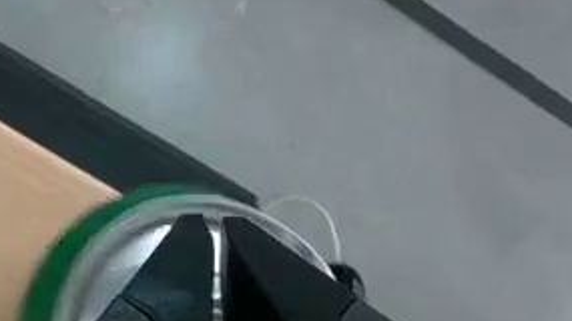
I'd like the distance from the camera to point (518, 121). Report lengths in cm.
172.3 cm

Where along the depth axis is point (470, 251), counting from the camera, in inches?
61.0 in

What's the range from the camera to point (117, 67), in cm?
132.2 cm

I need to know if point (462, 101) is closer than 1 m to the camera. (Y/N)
N

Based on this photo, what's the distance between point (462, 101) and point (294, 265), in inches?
64.7 in

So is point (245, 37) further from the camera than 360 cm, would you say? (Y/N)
N

